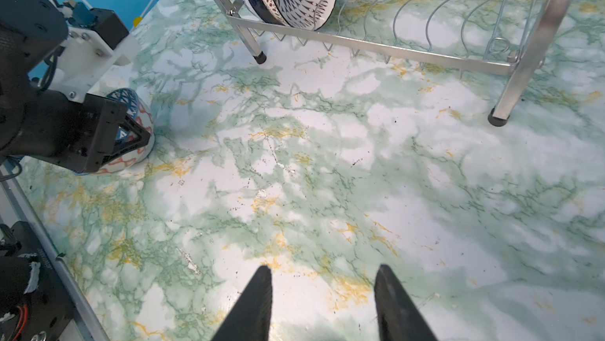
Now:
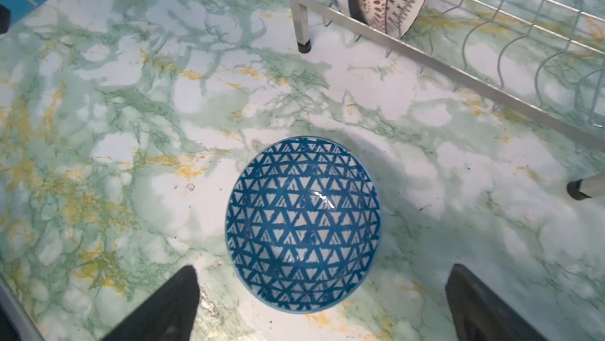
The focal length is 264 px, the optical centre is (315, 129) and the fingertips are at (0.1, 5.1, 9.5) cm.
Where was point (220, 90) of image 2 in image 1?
[202, 107]
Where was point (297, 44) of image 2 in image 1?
[254, 58]
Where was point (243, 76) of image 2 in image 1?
[217, 93]
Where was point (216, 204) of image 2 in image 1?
[198, 191]
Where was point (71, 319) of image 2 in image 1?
[105, 289]
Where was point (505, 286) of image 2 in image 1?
[429, 215]
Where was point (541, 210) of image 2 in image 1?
[463, 142]
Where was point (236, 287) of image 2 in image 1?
[212, 250]
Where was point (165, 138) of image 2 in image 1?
[165, 151]
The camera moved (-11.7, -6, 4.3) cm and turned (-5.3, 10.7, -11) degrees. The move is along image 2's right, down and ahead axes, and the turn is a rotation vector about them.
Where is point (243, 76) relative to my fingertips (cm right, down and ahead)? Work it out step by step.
Match in image 1: (217, 93)
Lens distortion: small
Without the rotation = (217, 93) rotated by (5.3, -10.7, 11) degrees = (166, 38)
Parallax in x = 166 - 243 = -77 px
Pixels from centre = 166 - 315 = -149 px
Depth = (focal length * move right - pixels from centre * move ahead) / parallax = (264 * (-11.7) - (-149) * 4.3) / (-77) = (-3088.8 - (-640.7)) / (-77) = -2448.1 / (-77) = 31.8 cm
Right of the camera ~ -8.7 cm
Down from the camera ~ -6.0 cm
From the fingertips = (right, down, depth) - fingertips = (-8.7, -6.0, 31.8) - (0.1, 5.1, 9.5) = (-8.8, -11.1, 22.3) cm
If I closed now, would that point be between the fingertips? no
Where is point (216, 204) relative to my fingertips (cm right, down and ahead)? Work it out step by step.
Match in image 1: (198, 191)
Lens distortion: small
Without the rotation = (198, 191) rotated by (5.3, -10.7, 11) degrees = (127, 141)
Parallax in x = 127 - 216 = -89 px
Pixels from centre = 127 - 315 = -188 px
Depth = (focal length * move right - pixels from centre * move ahead) / parallax = (264 * (-11.7) - (-188) * 4.3) / (-89) = (-3088.8 - (-808.4)) / (-89) = -2280.4 / (-89) = 25.6 cm
Right of the camera ~ -9.7 cm
Down from the camera ~ 6.8 cm
From the fingertips = (right, down, depth) - fingertips = (-9.7, 6.8, 25.6) - (0.1, 5.1, 9.5) = (-9.8, 1.7, 16.1) cm
If I closed now, would that point be between the fingertips? no
